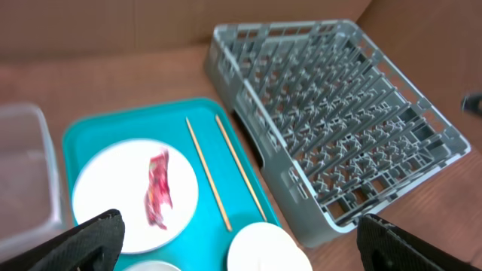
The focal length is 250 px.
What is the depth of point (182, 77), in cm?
57.8
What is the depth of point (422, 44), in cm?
78.6
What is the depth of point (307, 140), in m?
0.557
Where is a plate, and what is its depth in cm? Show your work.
Pixel: (132, 191)
Edge pixels: (91, 160), (185, 226)
Size in the image = sqrt((185 - 91)**2 + (226 - 160)**2) = 115 px
True size ~ 18.6 cm
Distance = focal length * true size / size in the image = 250 * 18.6 / 115 = 40.4 cm
